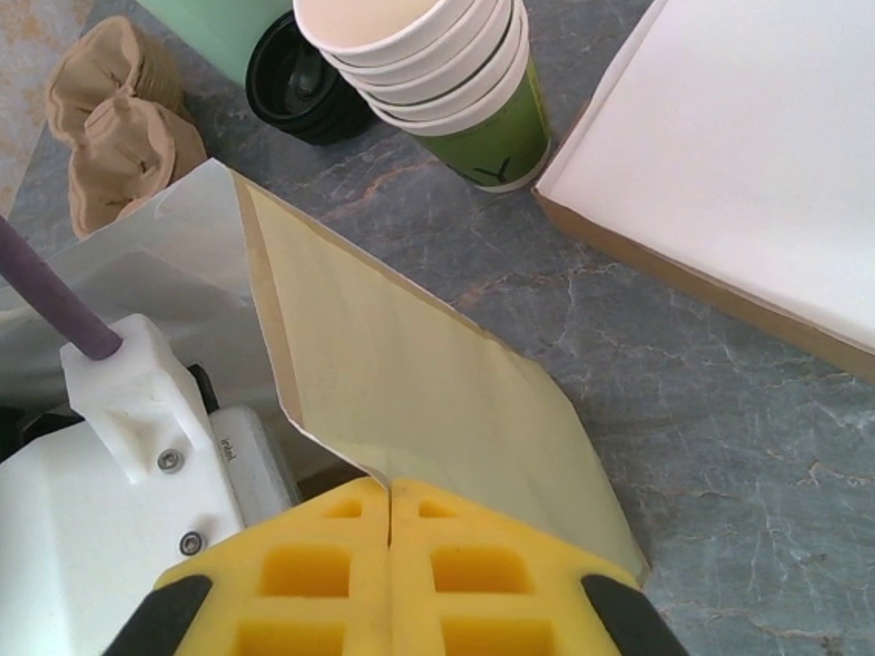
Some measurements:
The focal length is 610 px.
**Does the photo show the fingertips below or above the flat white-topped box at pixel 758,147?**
The fingertips appear below the flat white-topped box at pixel 758,147 in the photo.

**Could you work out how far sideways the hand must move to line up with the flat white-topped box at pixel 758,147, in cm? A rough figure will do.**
17cm right, approximately.

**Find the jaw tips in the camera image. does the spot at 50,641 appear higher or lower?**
In the camera image, the spot at 50,641 appears lower than the jaw tips.

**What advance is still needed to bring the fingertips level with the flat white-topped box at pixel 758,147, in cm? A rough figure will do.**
Approximately 21cm.

